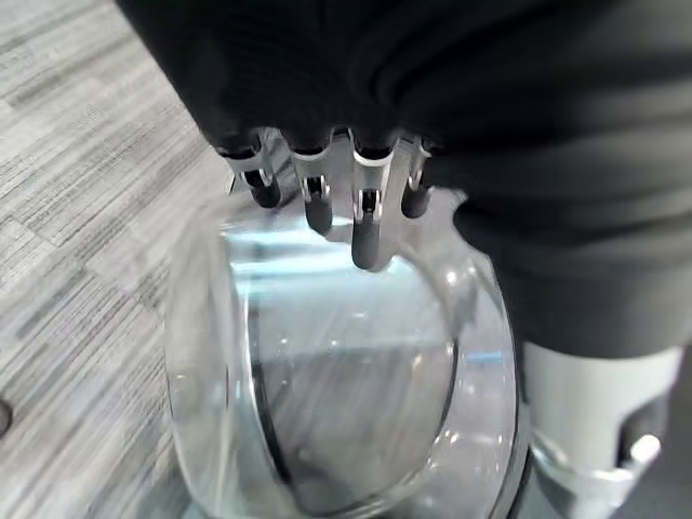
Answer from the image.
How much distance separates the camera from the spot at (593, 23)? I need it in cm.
~3.7 centimeters.
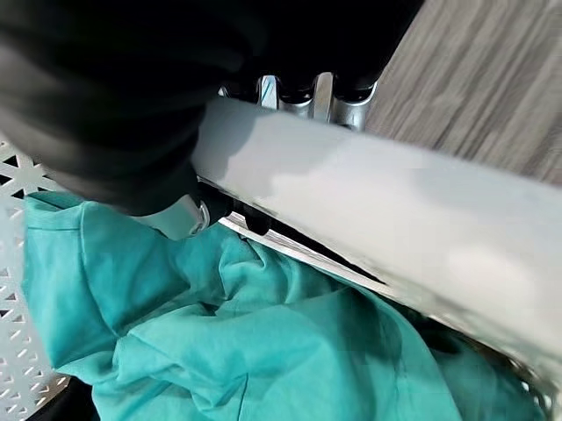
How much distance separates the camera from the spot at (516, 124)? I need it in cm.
~60.7 centimeters.
